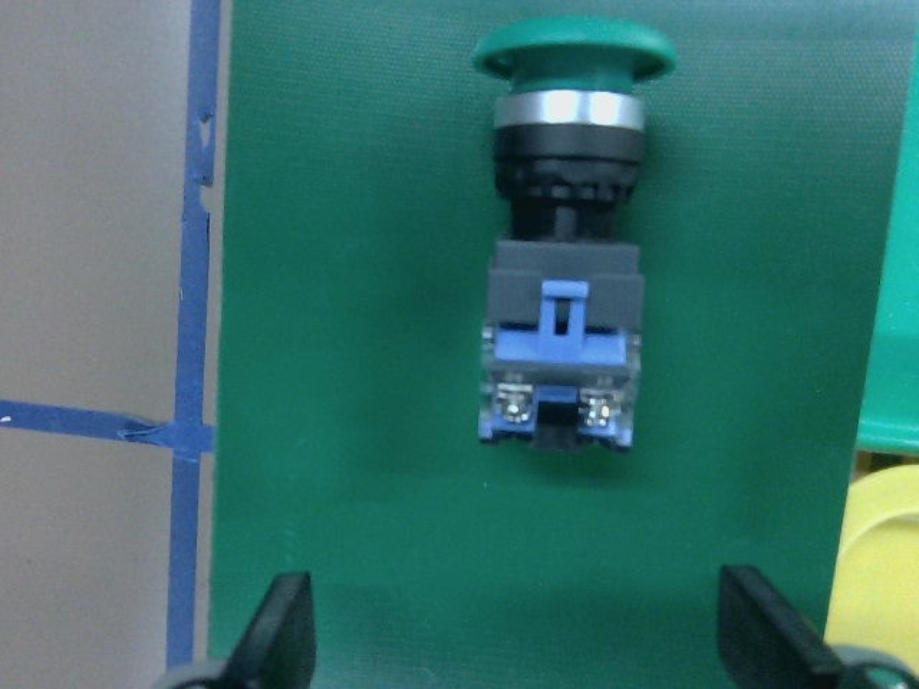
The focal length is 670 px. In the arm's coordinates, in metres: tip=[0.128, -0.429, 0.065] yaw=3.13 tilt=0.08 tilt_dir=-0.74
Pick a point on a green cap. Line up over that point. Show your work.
Green cap: pixel (585, 53)
Where the gripper would land: (511, 584)
Offset right in the image ≈ 0.016 m
Offset up in the image ≈ 0.113 m
Image right, in the arm's axes = (cos(yaw), sin(yaw)) = (cos(3.13), sin(3.13)) = (-1.000, 0.012)
Image up, in the arm's axes = (-sin(yaw), cos(yaw)) = (-0.012, -1.000)
Move = offset right * image right + offset up * image up = 0.016 * (-1.000, 0.012) + 0.113 * (-0.012, -1.000) = (-0.017, -0.113) m
New position = tip + move = (0.128, -0.429) + (-0.017, -0.113) = (0.111, -0.542) m
Distance to move = sqrt((-0.017)^2 + (-0.113)^2) = 0.114 m
Lined up already (within 0.02 m)? 0.114 >= 0.02, so no
